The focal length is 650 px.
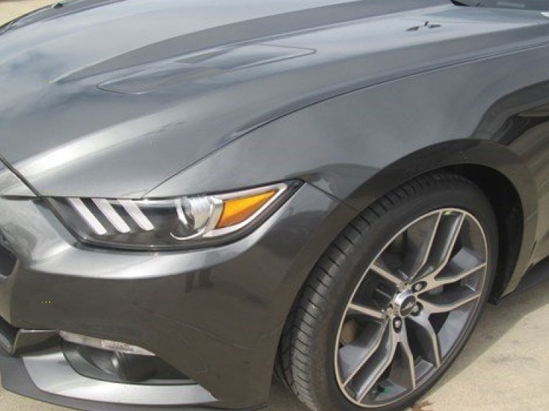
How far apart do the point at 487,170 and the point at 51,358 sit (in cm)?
136

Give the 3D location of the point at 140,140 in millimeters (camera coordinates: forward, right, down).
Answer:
(1592, -327, -158)

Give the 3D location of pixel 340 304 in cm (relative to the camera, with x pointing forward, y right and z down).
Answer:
(171, 17, 26)

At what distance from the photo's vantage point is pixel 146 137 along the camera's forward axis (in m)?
1.60

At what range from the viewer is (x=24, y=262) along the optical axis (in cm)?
156

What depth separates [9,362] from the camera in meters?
1.79

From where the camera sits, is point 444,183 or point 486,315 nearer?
point 444,183

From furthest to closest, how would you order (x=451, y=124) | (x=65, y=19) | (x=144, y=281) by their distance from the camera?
1. (x=65, y=19)
2. (x=451, y=124)
3. (x=144, y=281)

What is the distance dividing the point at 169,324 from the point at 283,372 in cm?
44

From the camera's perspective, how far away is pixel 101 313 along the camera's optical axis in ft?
5.09

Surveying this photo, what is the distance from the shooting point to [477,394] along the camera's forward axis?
2204 mm

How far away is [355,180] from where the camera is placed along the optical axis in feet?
5.31

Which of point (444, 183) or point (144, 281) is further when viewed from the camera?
point (444, 183)

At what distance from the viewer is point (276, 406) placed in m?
2.14

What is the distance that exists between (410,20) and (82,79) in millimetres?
1104

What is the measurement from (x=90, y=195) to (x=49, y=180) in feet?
0.39

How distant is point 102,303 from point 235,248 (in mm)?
340

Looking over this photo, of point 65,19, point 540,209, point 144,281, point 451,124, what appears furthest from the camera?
point 65,19

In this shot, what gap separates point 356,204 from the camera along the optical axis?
163cm

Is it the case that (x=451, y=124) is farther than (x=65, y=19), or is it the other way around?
(x=65, y=19)

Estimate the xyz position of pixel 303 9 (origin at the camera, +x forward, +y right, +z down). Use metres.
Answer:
(2.36, 0.10, -0.71)

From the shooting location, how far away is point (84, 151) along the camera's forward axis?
1.60 metres

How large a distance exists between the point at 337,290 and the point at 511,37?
1018 mm
